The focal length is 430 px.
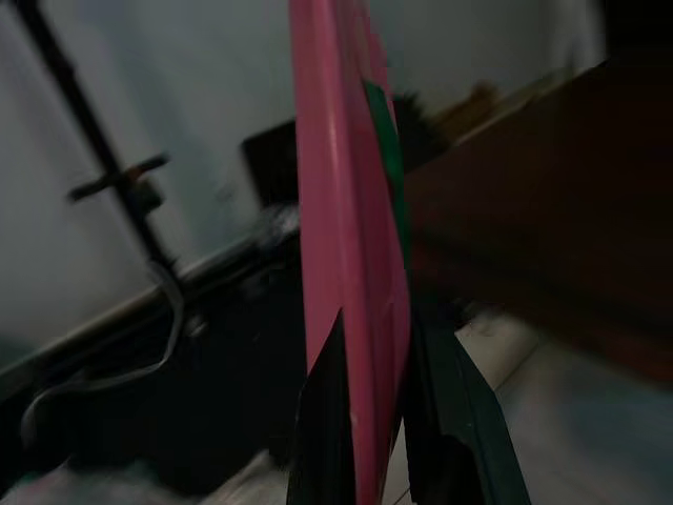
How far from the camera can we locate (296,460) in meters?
0.07

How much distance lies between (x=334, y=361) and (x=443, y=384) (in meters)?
0.02

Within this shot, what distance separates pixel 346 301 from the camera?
6.7 centimetres

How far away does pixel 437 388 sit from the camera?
0.240 feet

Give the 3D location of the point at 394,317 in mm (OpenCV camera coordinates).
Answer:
(10, 12, 75)

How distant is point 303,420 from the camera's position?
70mm

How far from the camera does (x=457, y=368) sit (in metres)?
0.08

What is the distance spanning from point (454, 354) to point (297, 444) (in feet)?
0.11

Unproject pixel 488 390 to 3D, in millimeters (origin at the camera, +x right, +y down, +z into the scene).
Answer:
(27, 25, 76)

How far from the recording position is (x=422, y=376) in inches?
2.97

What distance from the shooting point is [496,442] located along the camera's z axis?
0.07 m

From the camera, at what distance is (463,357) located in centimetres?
8.0

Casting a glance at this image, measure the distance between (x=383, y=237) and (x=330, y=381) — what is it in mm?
26

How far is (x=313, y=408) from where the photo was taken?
6.9 cm

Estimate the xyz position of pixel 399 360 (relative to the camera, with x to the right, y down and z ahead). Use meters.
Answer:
(0.011, 0.020, 0.076)
